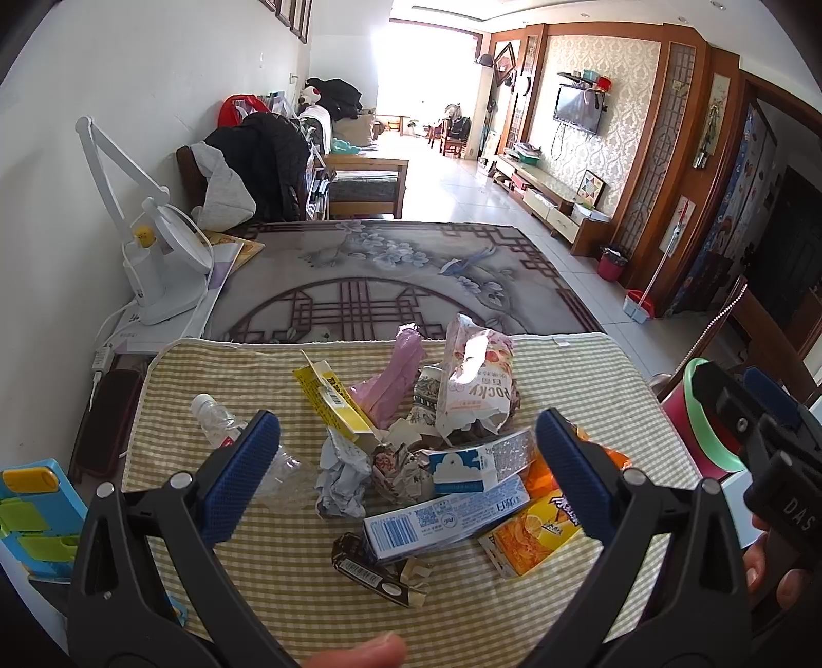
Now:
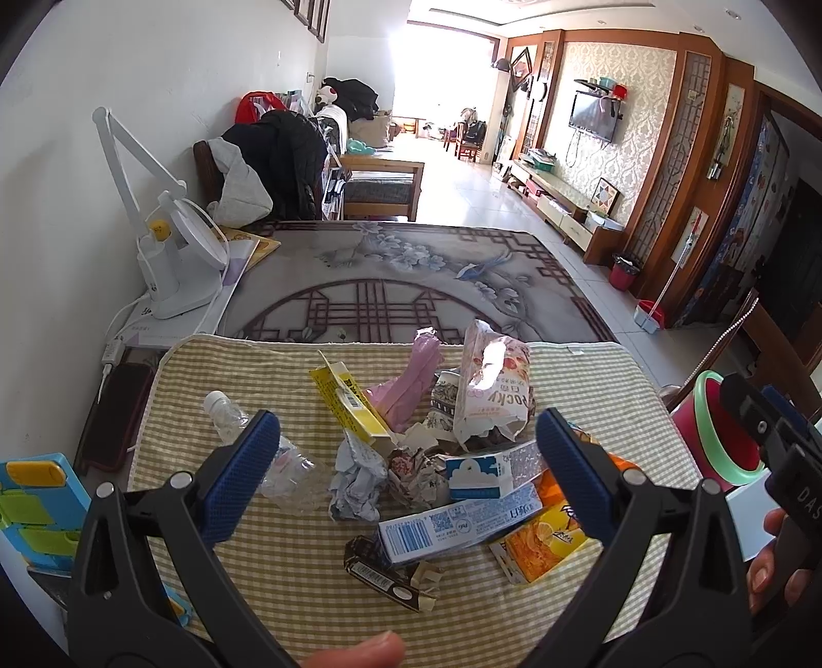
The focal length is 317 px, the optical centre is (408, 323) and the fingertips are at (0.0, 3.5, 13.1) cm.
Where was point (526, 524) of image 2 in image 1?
[514, 517]
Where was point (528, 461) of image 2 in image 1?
[513, 453]
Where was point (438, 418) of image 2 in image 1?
[421, 413]
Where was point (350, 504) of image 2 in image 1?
[336, 501]
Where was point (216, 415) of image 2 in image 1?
[203, 418]
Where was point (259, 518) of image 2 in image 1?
[249, 518]
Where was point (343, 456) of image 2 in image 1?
[327, 454]
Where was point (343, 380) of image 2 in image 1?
[326, 379]
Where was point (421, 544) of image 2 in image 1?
[406, 540]
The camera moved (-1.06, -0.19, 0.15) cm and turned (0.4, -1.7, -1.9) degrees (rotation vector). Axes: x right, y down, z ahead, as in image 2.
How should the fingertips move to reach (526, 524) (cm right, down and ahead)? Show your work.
In image 1: (514, 517)
Lens distortion: too large to triangulate
Depth ≈ 23.6 cm
Right of the camera ≈ 11.0 cm
Down from the camera ≈ 18.7 cm
From the fingertips = (right, down, depth) - fingertips = (11.0, 18.7, 23.6) - (0.0, 3.5, 13.1) = (11.0, 15.2, 10.5) cm
Is that point where the fingertips would close? no
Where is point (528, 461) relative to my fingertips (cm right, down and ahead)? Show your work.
In image 1: (513, 453)
Lens distortion: too large to triangulate
Depth ≈ 25.3 cm
Right of the camera ≈ 10.9 cm
Down from the camera ≈ 12.5 cm
From the fingertips = (right, down, depth) - fingertips = (10.9, 12.5, 25.3) - (0.0, 3.5, 13.1) = (10.9, 9.0, 12.2) cm
Is that point where the fingertips would close? no
